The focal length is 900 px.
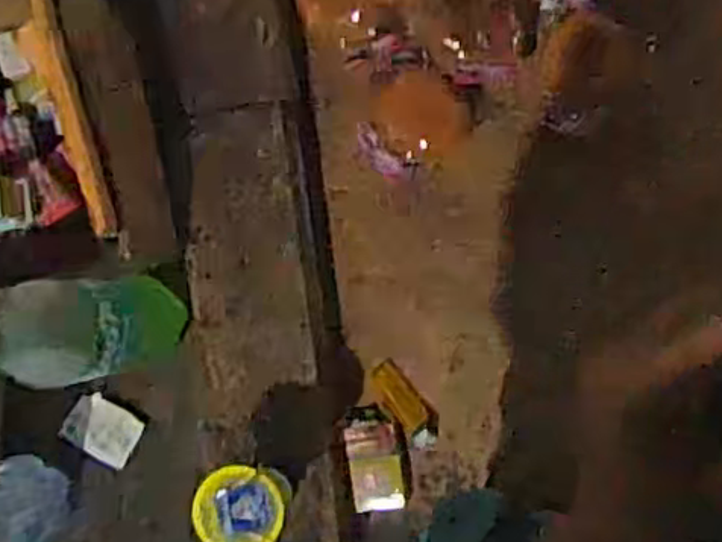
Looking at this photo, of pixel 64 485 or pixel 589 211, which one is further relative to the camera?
pixel 64 485

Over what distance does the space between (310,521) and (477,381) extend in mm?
197

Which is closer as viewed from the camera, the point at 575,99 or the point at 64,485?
the point at 575,99

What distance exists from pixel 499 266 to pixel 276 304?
0.205 m

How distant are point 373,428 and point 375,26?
0.361 meters

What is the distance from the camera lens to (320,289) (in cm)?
83.6

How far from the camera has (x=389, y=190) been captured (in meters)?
0.828

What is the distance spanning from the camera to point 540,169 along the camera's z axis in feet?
2.630

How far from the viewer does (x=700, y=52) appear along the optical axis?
79.2 centimetres

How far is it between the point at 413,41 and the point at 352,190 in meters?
0.141

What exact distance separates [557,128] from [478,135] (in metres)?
0.070

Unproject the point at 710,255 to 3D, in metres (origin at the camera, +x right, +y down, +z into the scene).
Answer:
(0.325, -0.015, 0.810)

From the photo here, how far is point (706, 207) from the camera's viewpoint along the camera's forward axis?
80.9 cm

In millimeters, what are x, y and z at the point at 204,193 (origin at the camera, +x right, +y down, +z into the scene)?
(-137, -68, 843)

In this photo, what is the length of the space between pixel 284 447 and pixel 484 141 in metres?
0.327

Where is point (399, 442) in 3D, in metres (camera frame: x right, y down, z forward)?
(0.038, 0.160, 0.837)

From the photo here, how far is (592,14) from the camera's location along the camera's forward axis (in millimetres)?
774

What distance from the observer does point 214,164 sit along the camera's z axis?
841 millimetres

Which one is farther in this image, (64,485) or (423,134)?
(64,485)

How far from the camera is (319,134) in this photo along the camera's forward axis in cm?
84.2

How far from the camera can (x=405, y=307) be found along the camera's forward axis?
2.747 ft
